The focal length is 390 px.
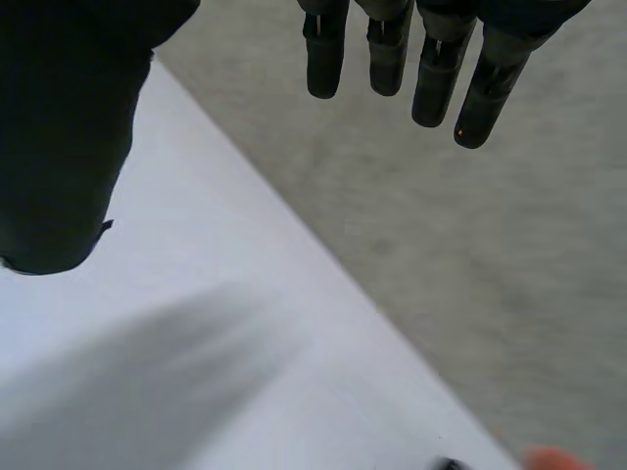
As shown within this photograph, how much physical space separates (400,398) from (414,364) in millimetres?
123

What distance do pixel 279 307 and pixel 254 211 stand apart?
0.609ft

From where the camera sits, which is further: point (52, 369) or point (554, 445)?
point (554, 445)

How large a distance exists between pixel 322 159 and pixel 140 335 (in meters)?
0.444

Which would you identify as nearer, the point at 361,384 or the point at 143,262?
the point at 143,262

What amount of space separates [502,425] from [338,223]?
0.387 m

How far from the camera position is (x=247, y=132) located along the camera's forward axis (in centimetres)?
68.1

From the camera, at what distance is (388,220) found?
60.1 cm

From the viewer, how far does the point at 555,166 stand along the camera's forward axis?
1.684 feet

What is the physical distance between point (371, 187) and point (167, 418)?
0.459 metres

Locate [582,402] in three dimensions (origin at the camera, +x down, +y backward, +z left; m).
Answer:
(0.234, -0.523, -0.372)

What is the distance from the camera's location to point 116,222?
316 millimetres

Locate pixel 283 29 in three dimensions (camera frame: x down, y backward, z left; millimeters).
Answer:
(-338, -641, 44)

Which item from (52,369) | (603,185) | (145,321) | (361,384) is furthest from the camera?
(603,185)

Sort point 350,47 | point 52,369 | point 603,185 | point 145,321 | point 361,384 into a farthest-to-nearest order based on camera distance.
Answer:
point 350,47 → point 603,185 → point 361,384 → point 145,321 → point 52,369

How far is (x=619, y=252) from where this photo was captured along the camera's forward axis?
495 mm

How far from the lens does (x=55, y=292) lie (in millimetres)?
232

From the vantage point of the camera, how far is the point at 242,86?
2.223ft

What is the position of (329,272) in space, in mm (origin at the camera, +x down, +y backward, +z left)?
(62, -590, -30)

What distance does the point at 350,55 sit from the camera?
60.3cm

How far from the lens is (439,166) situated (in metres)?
0.568

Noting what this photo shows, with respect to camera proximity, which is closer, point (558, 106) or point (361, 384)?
point (361, 384)
